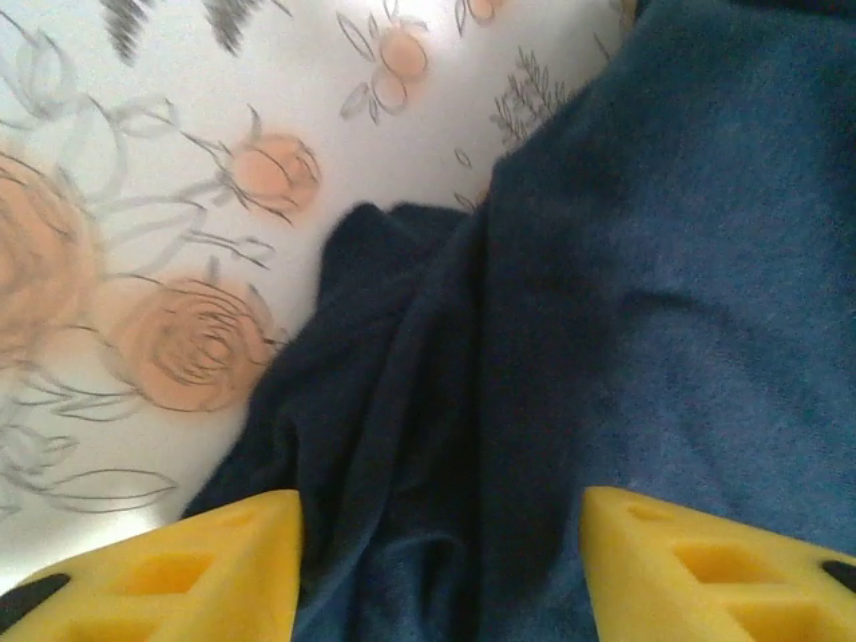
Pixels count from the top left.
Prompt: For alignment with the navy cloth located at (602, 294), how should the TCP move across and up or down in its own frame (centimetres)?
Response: 3.0 right, then 3.4 up

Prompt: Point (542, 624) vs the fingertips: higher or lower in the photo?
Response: lower

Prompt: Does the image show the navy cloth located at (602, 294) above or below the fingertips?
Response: above

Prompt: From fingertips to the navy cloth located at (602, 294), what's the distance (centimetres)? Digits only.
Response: 5.0

